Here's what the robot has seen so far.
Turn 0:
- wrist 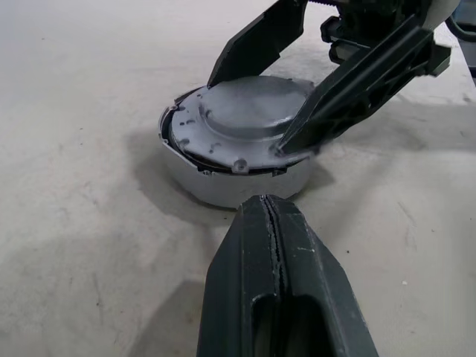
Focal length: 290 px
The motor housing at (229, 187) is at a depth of 13.9 cm.
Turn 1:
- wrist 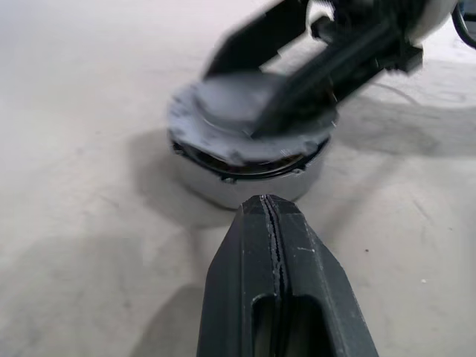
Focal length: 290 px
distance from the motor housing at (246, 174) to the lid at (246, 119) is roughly 2.8 cm
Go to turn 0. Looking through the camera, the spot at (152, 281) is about 13.3 cm away.
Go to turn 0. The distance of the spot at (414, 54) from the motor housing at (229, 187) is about 9.5 cm.
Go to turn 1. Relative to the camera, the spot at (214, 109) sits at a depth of 15.0 cm.
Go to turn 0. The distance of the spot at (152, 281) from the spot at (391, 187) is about 14.4 cm.
